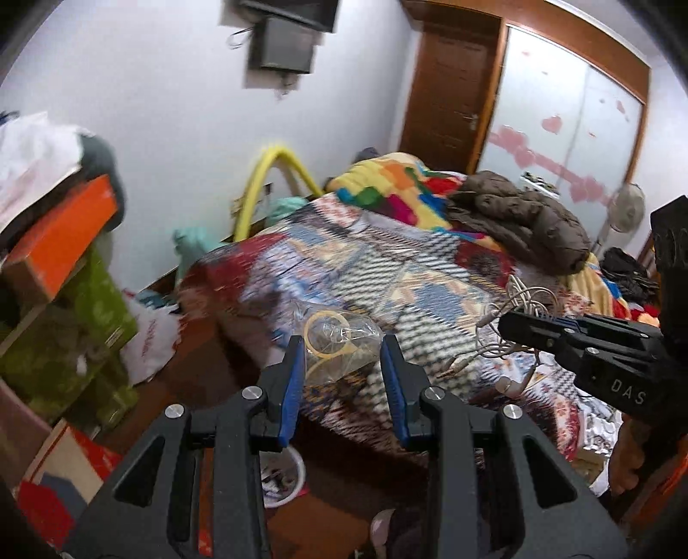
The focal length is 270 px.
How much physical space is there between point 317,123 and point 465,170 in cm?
186.6

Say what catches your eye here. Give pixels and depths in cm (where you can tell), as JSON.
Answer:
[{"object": "brown jacket", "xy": [525, 219], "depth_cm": 65.7}, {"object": "small white bin", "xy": [282, 477], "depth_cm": 56.6}, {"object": "white cables", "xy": [521, 292]}, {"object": "crumpled clear plastic bag", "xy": [336, 340]}]

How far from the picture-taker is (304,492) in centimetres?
56.3

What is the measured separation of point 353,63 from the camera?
4.869 feet

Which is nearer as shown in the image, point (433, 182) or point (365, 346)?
point (365, 346)

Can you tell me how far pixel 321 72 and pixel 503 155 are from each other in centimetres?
162.6

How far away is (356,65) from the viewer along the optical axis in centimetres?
153.1

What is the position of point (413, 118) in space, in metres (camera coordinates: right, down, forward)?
(0.799, -1.805, 2.562)

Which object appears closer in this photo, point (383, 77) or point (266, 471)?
point (266, 471)

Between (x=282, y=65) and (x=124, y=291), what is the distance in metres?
1.193

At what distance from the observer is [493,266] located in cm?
72.4

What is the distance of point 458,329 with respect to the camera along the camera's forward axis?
508mm

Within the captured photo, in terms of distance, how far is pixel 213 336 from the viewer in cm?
93.3

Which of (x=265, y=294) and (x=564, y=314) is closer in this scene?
(x=265, y=294)

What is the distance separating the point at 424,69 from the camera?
215.9 cm

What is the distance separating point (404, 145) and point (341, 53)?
5.385ft

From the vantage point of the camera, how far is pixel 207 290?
0.550m

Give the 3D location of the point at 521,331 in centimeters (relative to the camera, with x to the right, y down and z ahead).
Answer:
(10.7, 3.3, 13.0)
